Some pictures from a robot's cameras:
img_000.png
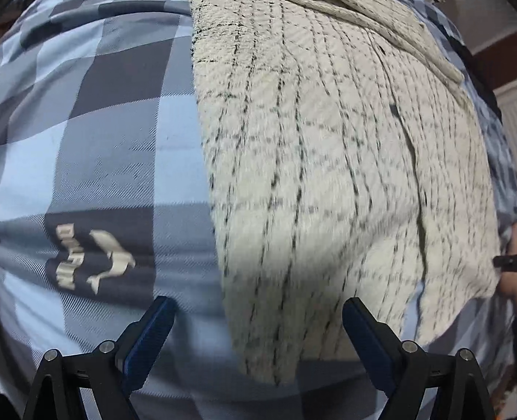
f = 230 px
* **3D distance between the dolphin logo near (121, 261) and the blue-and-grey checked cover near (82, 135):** 10.1 cm
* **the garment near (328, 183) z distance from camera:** 12.9 cm
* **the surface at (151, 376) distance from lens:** 11.5 cm
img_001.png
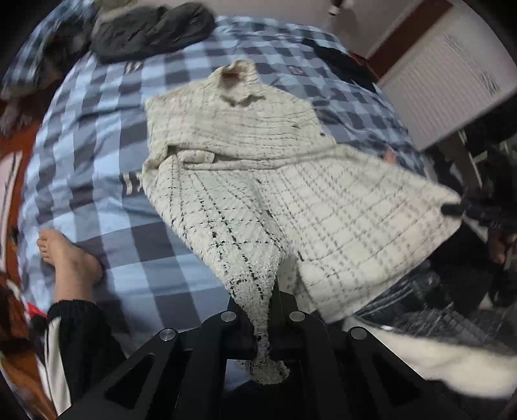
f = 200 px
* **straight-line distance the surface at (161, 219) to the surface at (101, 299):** 23.5 cm
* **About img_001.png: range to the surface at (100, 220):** 34.6 cm
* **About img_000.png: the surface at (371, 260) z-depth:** 15.4 cm
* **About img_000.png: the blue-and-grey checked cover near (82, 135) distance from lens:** 12.6 cm
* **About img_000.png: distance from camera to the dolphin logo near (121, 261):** 11.9 cm
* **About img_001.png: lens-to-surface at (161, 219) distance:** 38.6 cm
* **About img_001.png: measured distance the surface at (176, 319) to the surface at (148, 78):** 70.4 cm
